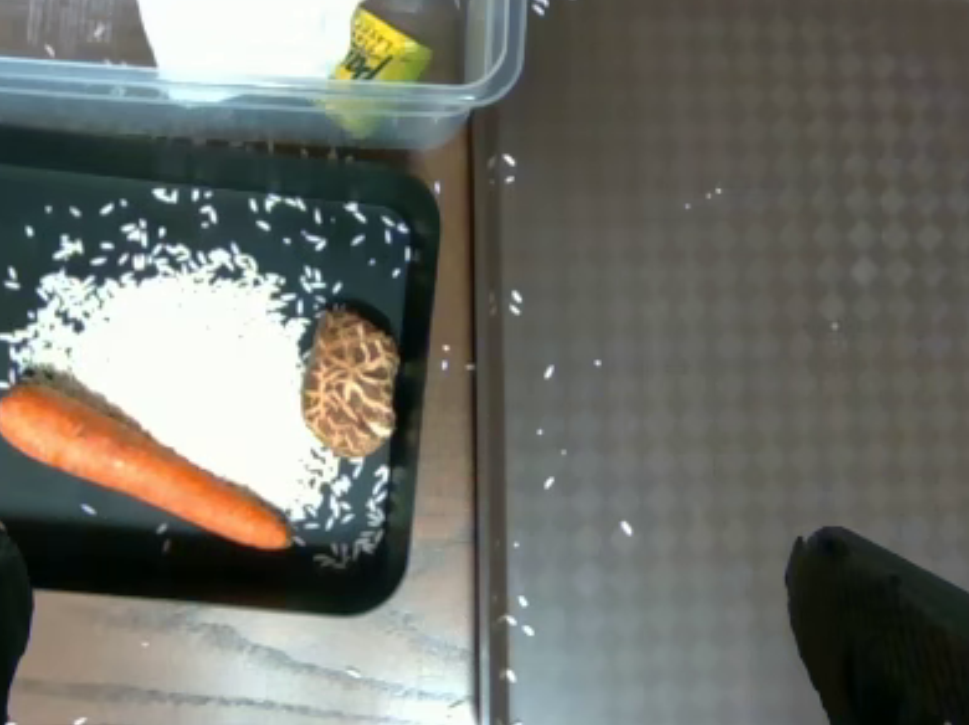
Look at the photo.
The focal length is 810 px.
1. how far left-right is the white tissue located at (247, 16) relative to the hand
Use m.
0.069 m left
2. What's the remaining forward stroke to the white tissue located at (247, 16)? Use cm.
~28.7 cm
